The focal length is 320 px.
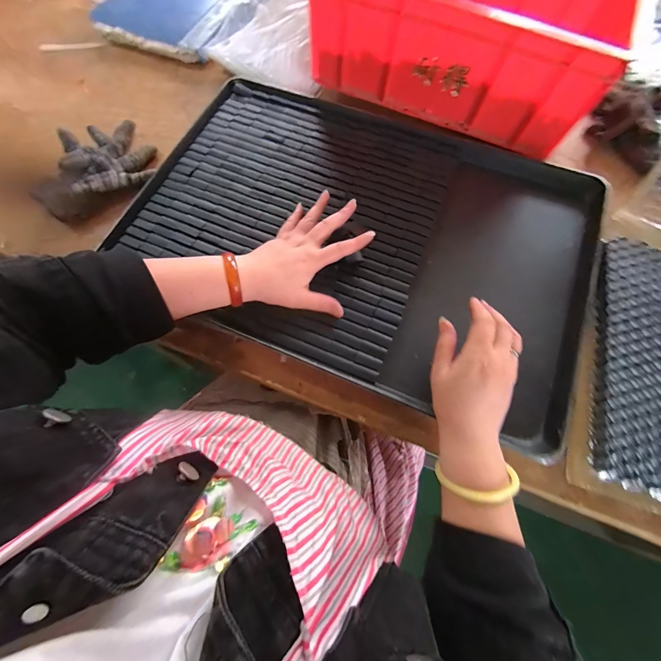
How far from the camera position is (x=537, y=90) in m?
0.412

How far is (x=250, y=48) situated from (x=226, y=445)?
2.092 feet

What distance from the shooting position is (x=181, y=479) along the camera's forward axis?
0.725 ft

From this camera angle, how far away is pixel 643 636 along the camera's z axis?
1165 millimetres

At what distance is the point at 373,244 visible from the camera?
16.56 inches

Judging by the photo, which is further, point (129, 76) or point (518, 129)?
point (129, 76)

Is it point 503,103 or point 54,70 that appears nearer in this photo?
point 503,103

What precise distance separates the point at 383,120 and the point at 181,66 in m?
0.394

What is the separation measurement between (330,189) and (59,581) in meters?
0.460

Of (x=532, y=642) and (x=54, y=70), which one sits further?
(x=54, y=70)

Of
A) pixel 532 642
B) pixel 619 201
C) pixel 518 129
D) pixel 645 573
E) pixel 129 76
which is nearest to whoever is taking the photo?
pixel 532 642

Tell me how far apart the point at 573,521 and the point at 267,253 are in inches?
40.83

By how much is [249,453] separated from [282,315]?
18.3cm

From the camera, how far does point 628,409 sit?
337mm

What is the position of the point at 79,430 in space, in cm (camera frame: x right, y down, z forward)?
(-17.1, 6.8, 21.9)

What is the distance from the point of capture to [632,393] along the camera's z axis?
1.125ft

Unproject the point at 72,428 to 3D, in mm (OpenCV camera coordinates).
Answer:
(-174, 66, 217)

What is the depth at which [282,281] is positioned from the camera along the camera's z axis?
36.9cm

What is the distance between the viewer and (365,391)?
386 millimetres

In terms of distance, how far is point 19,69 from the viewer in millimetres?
599

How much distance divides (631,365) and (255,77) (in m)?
0.670

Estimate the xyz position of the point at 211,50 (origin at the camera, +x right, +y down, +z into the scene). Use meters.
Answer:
(-0.205, -0.483, 0.553)

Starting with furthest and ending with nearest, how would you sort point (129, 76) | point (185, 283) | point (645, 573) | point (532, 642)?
point (645, 573) → point (129, 76) → point (185, 283) → point (532, 642)
